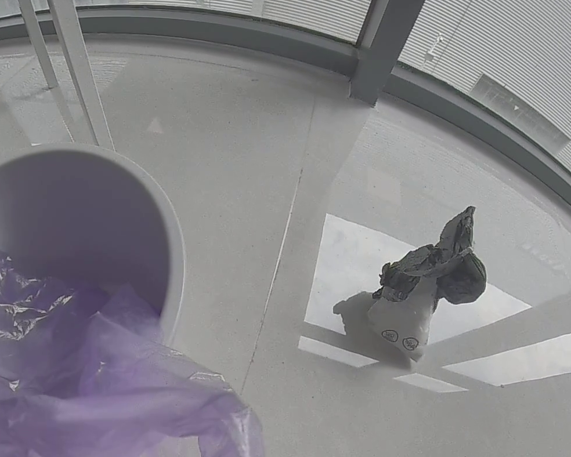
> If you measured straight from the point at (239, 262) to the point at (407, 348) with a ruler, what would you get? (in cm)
About 27.2 centimetres.
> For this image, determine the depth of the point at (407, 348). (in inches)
About 15.9 inches.
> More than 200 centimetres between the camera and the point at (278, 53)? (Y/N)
N.
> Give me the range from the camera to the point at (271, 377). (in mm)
About 364 millimetres.
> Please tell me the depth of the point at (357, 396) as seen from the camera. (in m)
About 0.380 metres.
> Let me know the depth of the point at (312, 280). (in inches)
About 17.9 inches.
